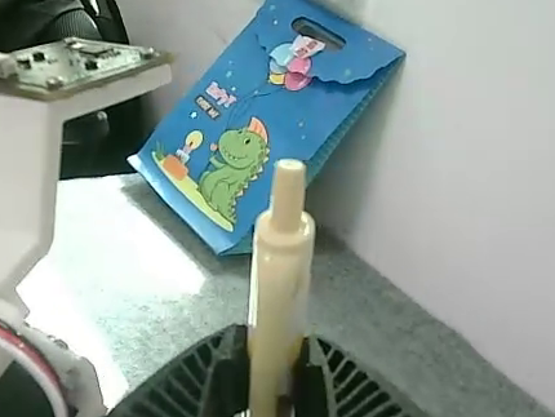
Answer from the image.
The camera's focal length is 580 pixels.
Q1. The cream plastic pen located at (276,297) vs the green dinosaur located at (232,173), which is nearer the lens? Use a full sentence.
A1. Of the cream plastic pen located at (276,297) and the green dinosaur located at (232,173), the one in front from the camera's view is the cream plastic pen.

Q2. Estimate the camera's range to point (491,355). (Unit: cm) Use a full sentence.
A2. Seen from the camera, point (491,355) lies at a depth of 52.0 cm.

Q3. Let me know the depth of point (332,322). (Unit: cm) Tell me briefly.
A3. The range from the camera to point (332,322) is 51.7 cm.

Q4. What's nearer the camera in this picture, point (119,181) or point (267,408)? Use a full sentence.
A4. Between point (119,181) and point (267,408), the lens is nearest to point (267,408).

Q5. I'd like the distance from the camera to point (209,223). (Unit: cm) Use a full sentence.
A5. The estimated depth of point (209,223) from the camera is 60.4 cm.

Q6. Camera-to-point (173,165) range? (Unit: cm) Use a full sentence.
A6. Seen from the camera, point (173,165) lies at a depth of 67.1 cm.

